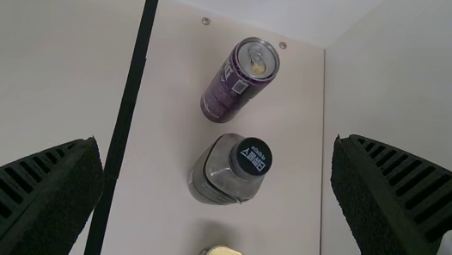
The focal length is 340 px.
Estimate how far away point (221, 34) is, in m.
0.550
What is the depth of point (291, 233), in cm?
49.0
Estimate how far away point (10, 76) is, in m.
0.420
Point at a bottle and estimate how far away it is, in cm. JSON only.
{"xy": [223, 173], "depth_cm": 34.1}
